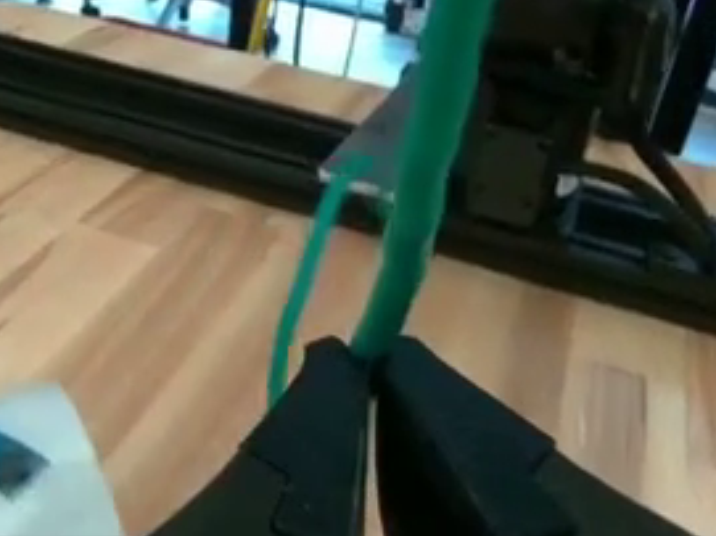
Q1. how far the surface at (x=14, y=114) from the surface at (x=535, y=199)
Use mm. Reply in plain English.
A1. Straight-line distance, the surface at (x=14, y=114) to the surface at (x=535, y=199): 272 mm.

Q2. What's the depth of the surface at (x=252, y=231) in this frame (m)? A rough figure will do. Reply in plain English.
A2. The surface at (x=252, y=231) lies at roughly 0.39 m from the camera.

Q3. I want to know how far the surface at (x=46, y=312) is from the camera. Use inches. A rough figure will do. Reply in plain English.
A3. Seen from the camera, the surface at (x=46, y=312) lies at a depth of 13 in.

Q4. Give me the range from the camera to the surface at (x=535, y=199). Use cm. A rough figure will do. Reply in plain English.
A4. The surface at (x=535, y=199) has a depth from the camera of 38 cm.

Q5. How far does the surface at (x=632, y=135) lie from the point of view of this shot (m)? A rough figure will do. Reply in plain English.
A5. The z-distance from the camera to the surface at (x=632, y=135) is 0.36 m.

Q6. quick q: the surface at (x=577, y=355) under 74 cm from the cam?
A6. Yes

